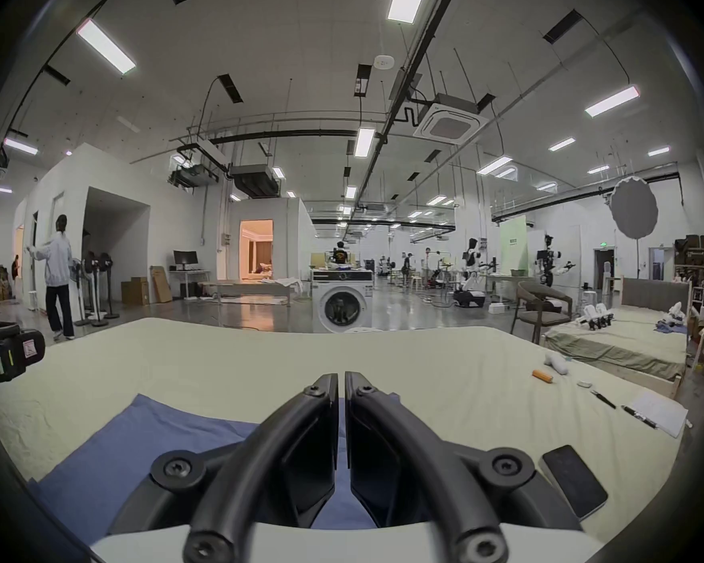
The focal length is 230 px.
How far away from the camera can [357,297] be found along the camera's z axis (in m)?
2.220

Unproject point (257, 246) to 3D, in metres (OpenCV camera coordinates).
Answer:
(-3.277, -1.214, 7.374)

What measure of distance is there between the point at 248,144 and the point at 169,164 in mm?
3008

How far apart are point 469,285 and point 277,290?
14.324 ft

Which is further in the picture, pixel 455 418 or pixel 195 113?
pixel 195 113

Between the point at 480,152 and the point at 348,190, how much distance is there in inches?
201.96

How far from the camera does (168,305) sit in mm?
4079

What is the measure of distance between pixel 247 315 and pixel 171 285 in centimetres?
305.7

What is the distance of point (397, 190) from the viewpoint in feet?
30.121

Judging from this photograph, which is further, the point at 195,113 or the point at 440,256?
the point at 440,256

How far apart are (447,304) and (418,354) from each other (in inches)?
194.92

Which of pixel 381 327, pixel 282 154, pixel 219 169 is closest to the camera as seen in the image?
pixel 381 327

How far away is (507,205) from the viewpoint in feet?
30.657

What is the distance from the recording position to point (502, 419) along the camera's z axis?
1.185 feet

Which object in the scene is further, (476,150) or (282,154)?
(282,154)

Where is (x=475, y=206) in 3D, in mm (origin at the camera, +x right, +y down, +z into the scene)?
(4116, -2453, 6620)

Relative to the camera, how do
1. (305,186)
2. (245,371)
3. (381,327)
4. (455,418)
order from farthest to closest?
(305,186) → (381,327) → (245,371) → (455,418)

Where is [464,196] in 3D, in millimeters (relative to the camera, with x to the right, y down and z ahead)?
(3710, -2775, 6603)

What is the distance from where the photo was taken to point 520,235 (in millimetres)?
4371

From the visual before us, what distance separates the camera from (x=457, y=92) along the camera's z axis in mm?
3929

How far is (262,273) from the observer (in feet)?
24.704

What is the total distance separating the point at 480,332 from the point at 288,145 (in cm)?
847.7

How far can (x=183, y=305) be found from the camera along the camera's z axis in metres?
4.314
